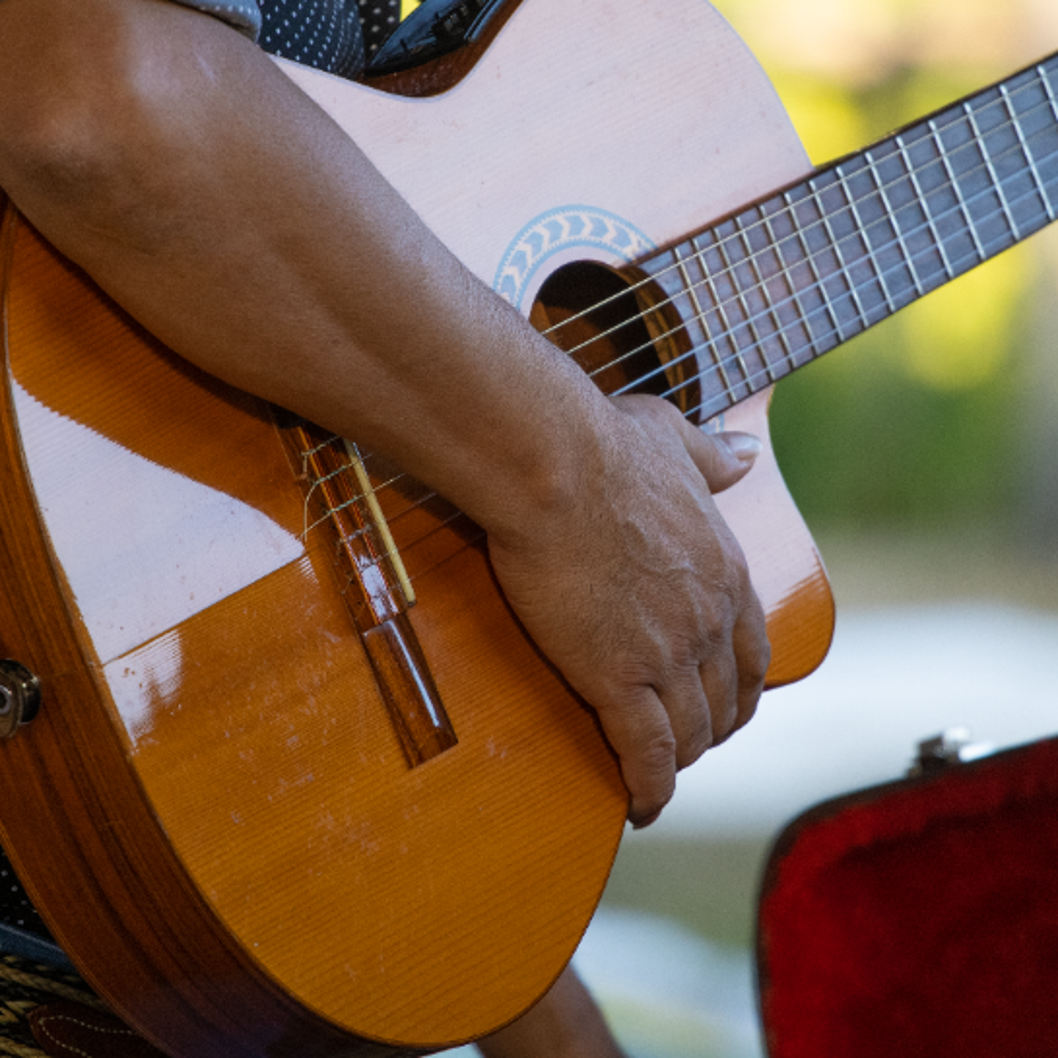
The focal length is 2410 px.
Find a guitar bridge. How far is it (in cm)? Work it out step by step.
Pixel: (373, 589)
Edge pixels: (301, 422), (433, 756)
Apparent size = sqrt((433 - 301)**2 + (756 - 422)**2) = 359 px
Real size ~ 19.4 cm
Depth = focal length * real size / apparent size = 2410 * 19.4 / 359 = 130.2 cm
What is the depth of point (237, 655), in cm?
124.1
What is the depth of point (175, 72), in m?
1.140
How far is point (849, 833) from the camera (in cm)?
162.4
